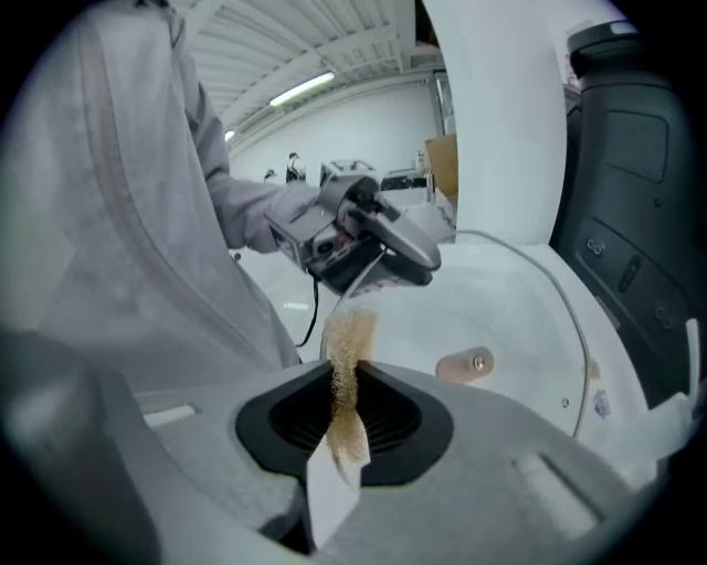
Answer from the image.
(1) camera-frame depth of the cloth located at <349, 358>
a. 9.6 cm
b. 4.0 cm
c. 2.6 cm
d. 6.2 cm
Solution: a
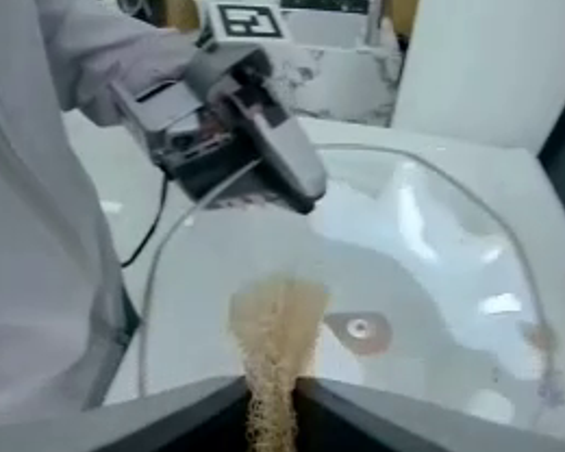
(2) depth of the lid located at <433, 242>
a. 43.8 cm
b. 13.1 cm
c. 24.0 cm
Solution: a
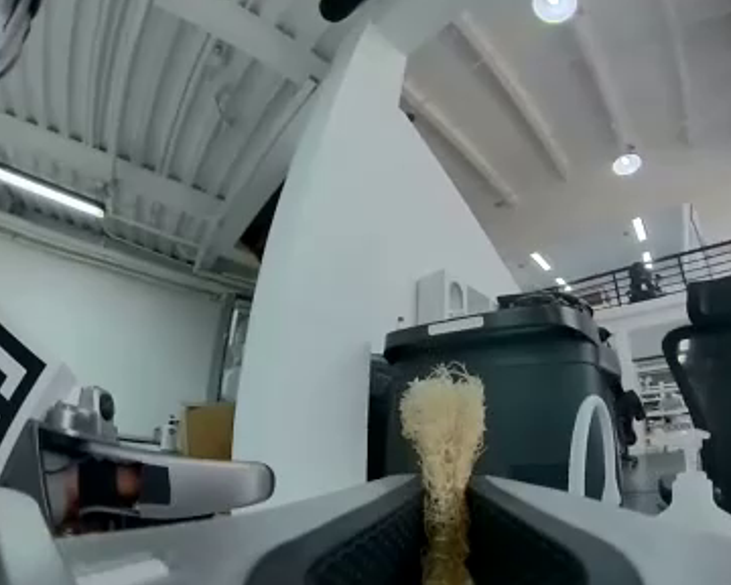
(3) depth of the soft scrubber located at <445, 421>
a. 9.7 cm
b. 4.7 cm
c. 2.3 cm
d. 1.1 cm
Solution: a
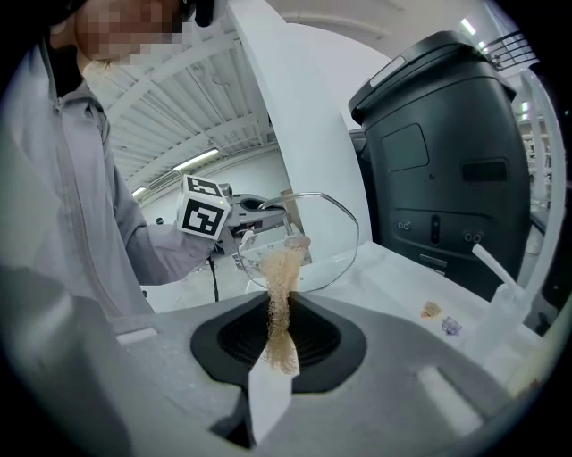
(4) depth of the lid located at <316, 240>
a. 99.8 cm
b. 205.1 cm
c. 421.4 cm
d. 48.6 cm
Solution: d
